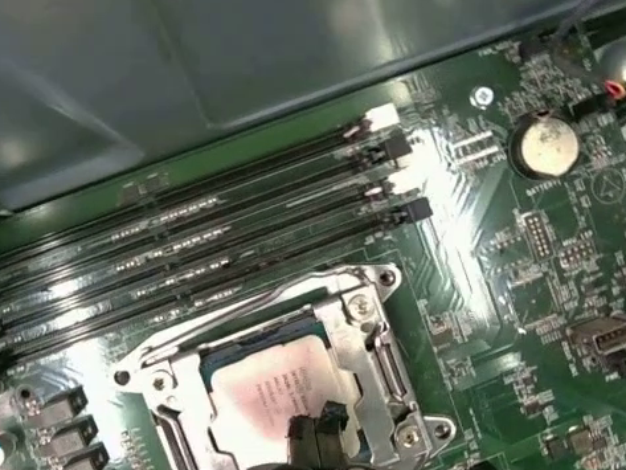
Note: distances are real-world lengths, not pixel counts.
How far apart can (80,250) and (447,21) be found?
0.13m

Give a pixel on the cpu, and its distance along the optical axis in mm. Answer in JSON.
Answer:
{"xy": [264, 397], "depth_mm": 169}

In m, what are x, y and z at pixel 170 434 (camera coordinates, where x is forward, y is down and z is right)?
(0.170, 0.066, -0.047)

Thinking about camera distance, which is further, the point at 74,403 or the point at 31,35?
the point at 74,403

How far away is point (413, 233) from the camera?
0.598ft

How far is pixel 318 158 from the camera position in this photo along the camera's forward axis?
17.6 cm

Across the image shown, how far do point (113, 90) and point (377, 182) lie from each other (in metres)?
0.09

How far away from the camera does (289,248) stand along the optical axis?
0.18 metres

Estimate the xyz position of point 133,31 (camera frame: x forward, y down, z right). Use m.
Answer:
(0.080, -0.032, -0.028)

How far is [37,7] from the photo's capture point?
0.209 ft

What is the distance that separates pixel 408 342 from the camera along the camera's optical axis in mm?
182

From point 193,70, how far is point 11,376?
0.415ft

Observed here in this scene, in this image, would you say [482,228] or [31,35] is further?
[482,228]

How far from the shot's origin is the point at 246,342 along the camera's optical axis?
6.70 inches

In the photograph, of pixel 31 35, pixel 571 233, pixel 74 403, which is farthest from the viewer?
pixel 571 233

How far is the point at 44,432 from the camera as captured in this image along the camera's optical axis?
16.8cm

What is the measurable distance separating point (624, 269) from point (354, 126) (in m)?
0.11

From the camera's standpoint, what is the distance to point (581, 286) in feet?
0.62

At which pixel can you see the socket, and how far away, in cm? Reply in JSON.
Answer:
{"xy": [271, 370], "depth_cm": 16.9}
